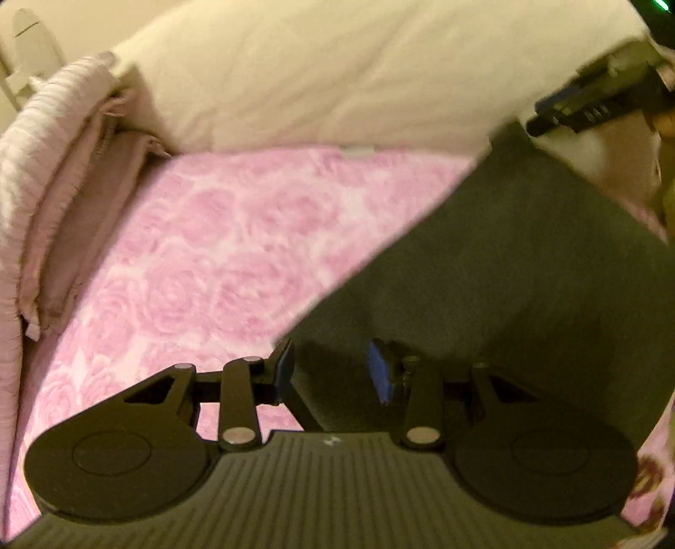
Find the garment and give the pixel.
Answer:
[485,275]

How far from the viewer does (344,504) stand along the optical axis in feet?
0.140

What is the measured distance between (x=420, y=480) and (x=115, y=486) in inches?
2.23

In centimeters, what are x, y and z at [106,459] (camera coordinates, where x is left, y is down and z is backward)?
(4.7, 3.6, -4.3)

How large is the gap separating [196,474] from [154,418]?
23mm

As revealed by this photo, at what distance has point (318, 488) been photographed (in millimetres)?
46

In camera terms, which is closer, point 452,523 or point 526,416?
point 452,523

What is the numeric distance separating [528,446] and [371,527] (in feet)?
0.120

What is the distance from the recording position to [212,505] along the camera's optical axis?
3.9 cm

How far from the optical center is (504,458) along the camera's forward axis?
48mm

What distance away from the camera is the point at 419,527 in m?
0.037

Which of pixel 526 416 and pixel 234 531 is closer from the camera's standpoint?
pixel 234 531

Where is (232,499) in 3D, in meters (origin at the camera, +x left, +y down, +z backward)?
(0.018, 0.036, -0.041)

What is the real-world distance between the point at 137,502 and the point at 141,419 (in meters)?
0.026

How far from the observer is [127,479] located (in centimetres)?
4.0

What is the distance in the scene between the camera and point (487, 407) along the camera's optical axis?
0.221 feet

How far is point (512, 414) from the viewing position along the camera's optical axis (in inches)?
2.43

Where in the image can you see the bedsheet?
[218,253]
